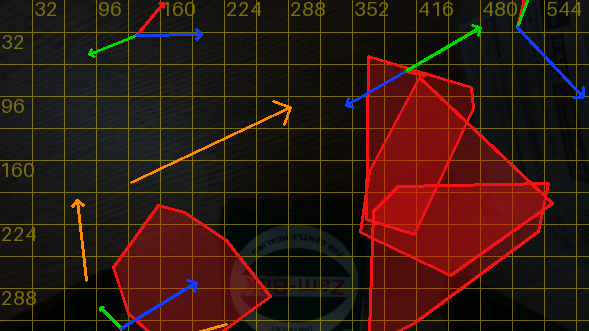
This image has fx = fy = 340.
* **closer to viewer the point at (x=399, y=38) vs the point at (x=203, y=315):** point at (x=399, y=38)
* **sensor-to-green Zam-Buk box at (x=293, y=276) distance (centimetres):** 14
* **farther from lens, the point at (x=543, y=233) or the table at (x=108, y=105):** table at (x=108, y=105)
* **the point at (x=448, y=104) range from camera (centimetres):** 16
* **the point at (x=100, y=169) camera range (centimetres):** 16
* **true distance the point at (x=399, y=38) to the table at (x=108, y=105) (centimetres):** 14
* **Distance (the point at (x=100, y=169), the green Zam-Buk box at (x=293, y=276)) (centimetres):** 11
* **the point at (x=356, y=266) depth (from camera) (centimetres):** 14
